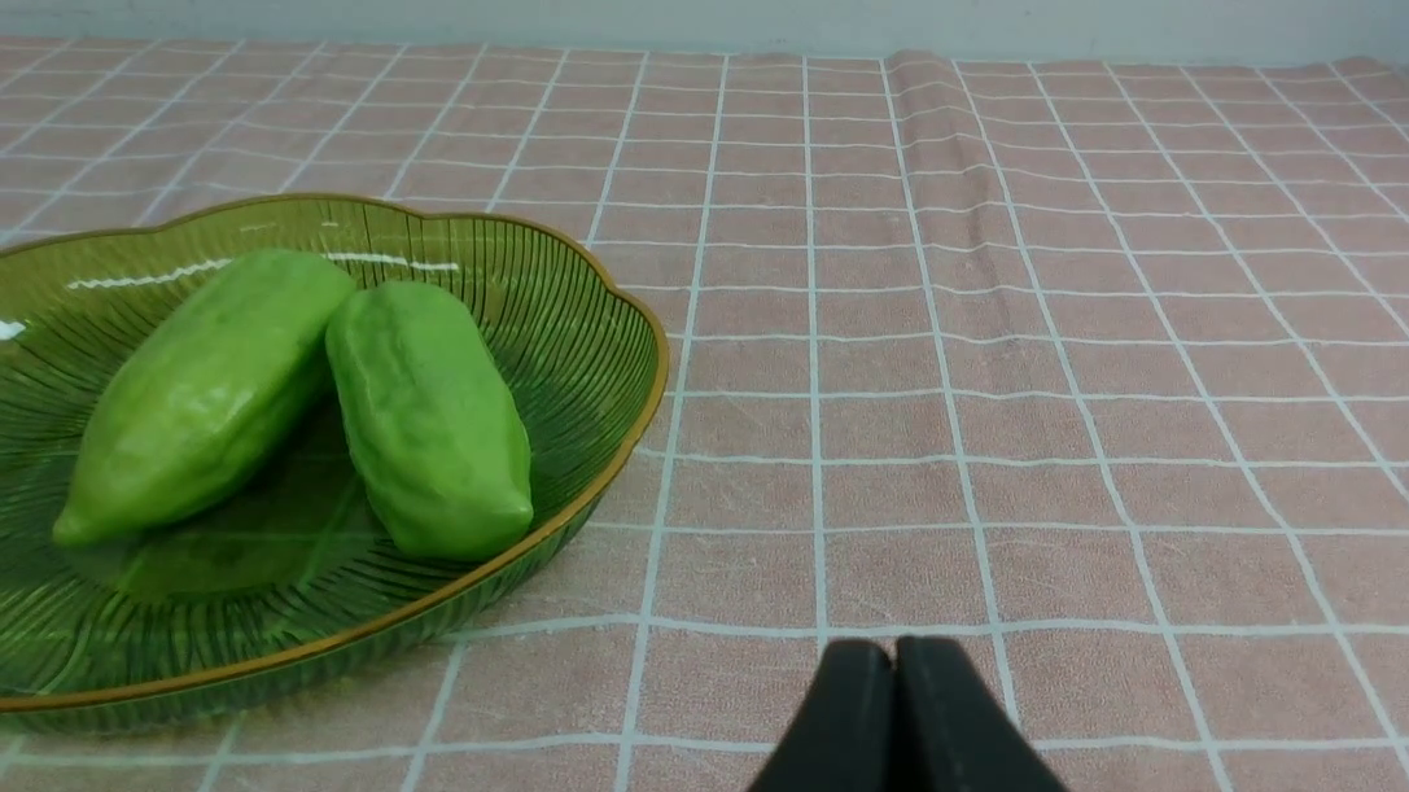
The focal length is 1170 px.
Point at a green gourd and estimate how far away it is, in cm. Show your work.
Location: (215, 385)
Edge pixels: (80, 545), (327, 259)
Size in pixels = sqrt((327 - 80)^2 + (545 - 259)^2) = 378 px
Real size: about 11.0 cm
Depth = focal length * real size / size in pixels = 1170 * 11.0 / 378 = 34.0 cm
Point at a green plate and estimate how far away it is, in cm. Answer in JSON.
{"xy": [175, 625], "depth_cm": 31.3}
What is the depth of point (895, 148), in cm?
60.7
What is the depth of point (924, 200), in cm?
55.7
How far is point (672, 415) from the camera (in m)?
0.405
